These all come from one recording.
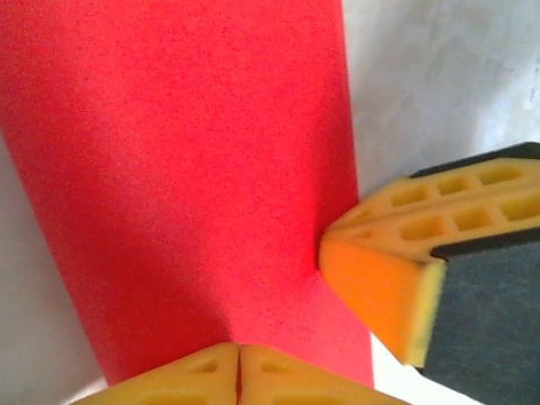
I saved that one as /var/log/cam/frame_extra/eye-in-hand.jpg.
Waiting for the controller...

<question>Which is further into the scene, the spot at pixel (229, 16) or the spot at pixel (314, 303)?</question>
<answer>The spot at pixel (314, 303)</answer>
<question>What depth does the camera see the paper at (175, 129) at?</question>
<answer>9.1 cm</answer>
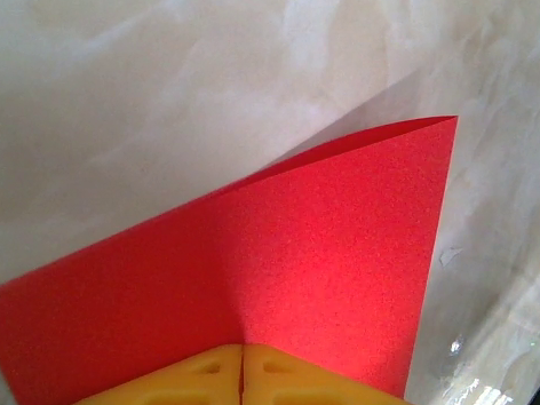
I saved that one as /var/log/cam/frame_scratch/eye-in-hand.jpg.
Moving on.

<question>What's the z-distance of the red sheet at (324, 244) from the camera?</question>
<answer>9.9 cm</answer>
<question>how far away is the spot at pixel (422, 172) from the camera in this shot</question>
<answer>11.8 cm</answer>
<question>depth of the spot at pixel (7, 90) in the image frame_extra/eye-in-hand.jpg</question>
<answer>6.8 cm</answer>
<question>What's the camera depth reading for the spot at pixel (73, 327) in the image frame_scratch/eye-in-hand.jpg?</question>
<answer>6.4 cm</answer>
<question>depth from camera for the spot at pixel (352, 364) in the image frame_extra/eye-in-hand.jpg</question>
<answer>16.3 cm</answer>
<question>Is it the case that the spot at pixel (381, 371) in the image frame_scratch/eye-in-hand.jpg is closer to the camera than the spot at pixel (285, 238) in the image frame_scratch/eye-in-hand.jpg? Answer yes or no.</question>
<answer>No</answer>
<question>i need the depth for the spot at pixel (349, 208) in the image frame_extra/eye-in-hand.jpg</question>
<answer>14.1 cm</answer>
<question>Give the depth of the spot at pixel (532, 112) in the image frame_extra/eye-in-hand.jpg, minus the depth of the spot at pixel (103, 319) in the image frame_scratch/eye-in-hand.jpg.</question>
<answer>17.0 cm</answer>
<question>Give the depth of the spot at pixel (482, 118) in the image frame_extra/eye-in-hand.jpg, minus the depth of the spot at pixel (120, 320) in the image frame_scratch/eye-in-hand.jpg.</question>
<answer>12.7 cm</answer>
